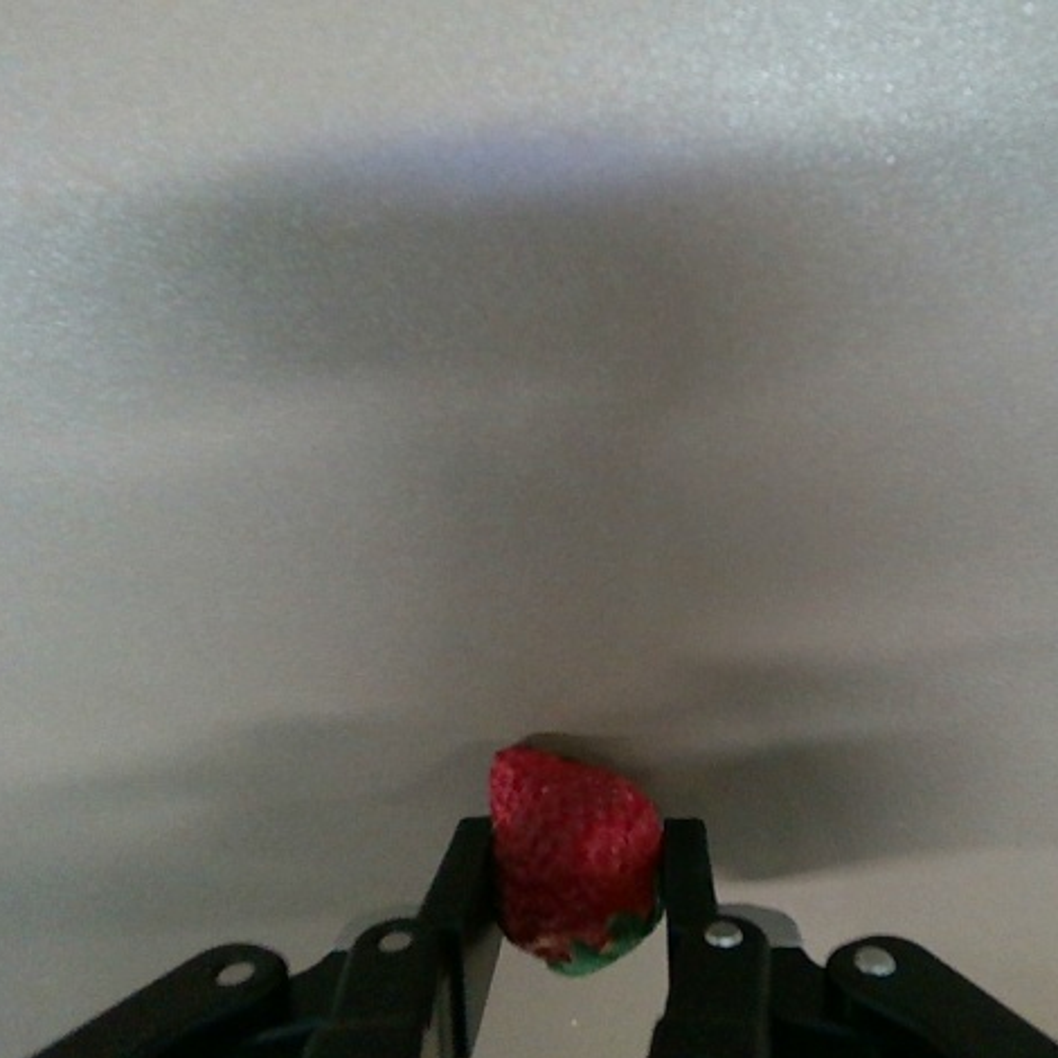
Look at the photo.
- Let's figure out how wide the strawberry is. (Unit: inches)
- About 1.1 inches, judging by the image.
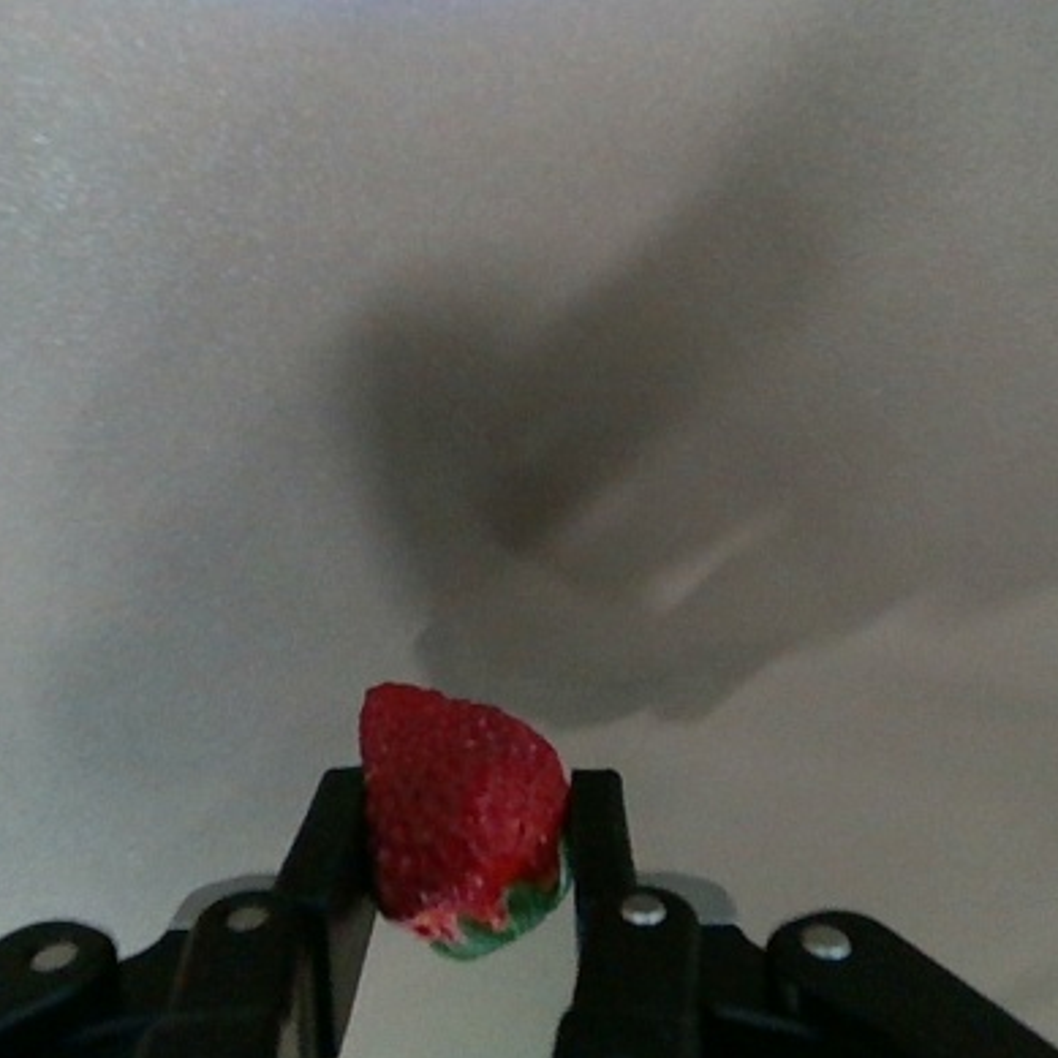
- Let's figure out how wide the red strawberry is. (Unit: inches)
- About 1.1 inches, judging by the image.
